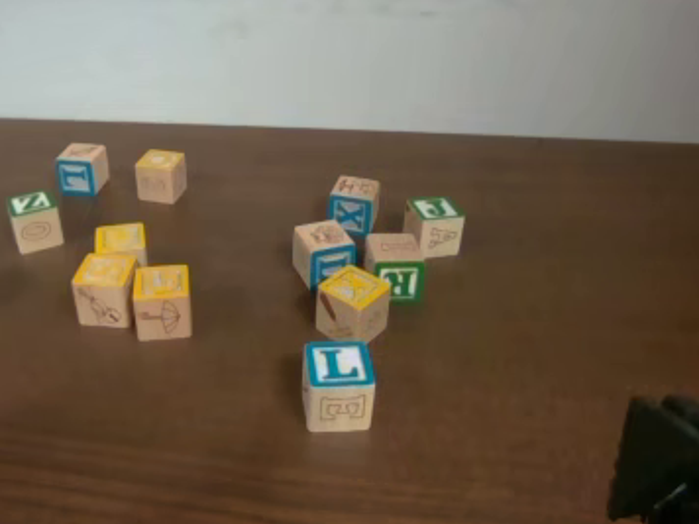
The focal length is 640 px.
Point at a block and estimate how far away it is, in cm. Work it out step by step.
Position in the image: (338, 377)
Edges: (338, 342), (338, 430)
Apparent size = 430 − 342 = 88 px
Real size ≈ 4.2 cm
Depth = focal length × real size ÷ apparent size = 640 × 4.2 ÷ 88 = 30.5 cm
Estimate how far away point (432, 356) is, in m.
0.352
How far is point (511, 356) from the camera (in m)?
0.352
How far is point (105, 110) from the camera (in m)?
0.640
